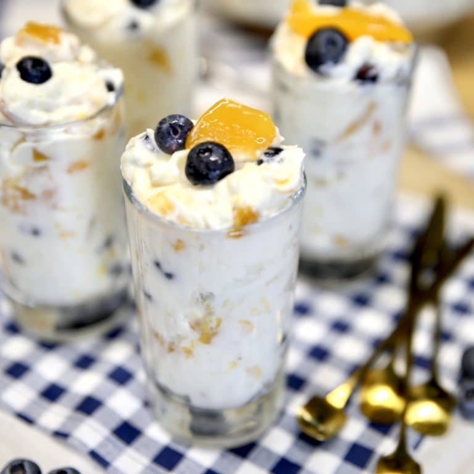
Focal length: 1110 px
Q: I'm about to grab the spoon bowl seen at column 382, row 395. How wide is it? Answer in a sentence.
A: Side to side, the width of the spoon bowl seen at column 382, row 395 is about 1 in.
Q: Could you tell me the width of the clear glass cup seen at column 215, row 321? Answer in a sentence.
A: For the clear glass cup seen at column 215, row 321, the width is 2 in.
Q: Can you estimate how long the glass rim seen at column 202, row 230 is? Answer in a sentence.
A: Along its longest axis, the glass rim seen at column 202, row 230 measures 2 in.
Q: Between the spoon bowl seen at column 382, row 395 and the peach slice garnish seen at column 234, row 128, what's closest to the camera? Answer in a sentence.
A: For the spoon bowl seen at column 382, row 395 versus the peach slice garnish seen at column 234, row 128, closer to the camera is the peach slice garnish.
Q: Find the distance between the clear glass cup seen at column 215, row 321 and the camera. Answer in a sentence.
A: From where the picture was taken, the clear glass cup seen at column 215, row 321 is about 16 in away.
